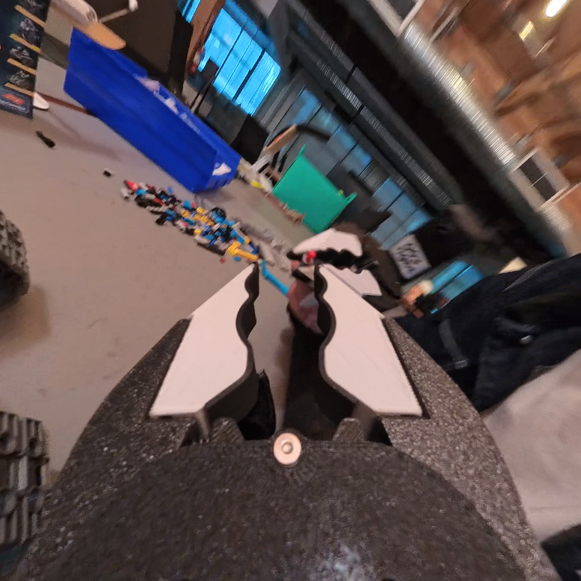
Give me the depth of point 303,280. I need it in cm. about 17 cm
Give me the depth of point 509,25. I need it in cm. about 256 cm
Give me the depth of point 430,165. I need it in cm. about 450 cm
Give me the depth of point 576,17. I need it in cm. about 215 cm
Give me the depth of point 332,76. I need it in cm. about 467 cm
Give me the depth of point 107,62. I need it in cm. about 41 cm
